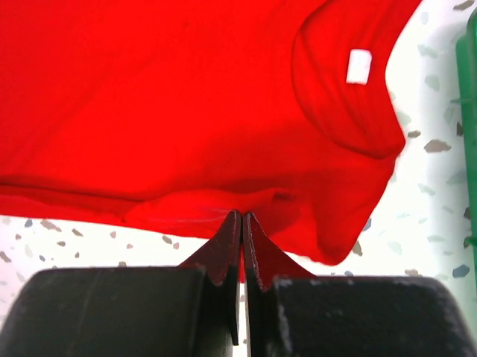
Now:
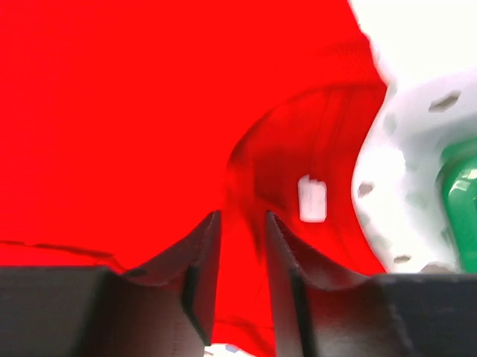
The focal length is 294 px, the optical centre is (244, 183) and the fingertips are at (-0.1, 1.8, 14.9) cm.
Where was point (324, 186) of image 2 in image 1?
[370, 55]
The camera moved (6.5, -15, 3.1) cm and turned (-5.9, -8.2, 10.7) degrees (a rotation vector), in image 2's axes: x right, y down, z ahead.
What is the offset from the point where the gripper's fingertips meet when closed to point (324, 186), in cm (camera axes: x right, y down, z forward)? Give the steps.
Match in image 1: (370, 55)
Lens distortion: small
With the camera's turn undone = (370, 55) rotated by (5.9, 8.2, -10.7) degrees = (399, -23)
Parallax in y = -23 − 186 = -209 px
Pixels from centre = -23 − 183 = -206 px
Depth = (focal length × move down − pixels from centre × move ahead) ÷ parallax = (294 × (-15) − (-206) × 3.1) ÷ (-209) = (-4410 − (-638.6)) ÷ (-209) = -3771.4 ÷ (-209) = 18.0 cm
Right of the camera = (x − centre x) × depth ÷ focal length = (324 − 244) × 18.0 ÷ 294 = 4.9 cm
Down from the camera = (y − centre y) × depth ÷ focal length = (186 − 183) × 18.0 ÷ 294 = 0.2 cm
Offset = (right, down, depth) − fingertips = (4.9, 0.2, 18.0) − (-0.1, 1.8, 14.9) = (5.0, -1.6, 3.1) cm
Between the fingers? no
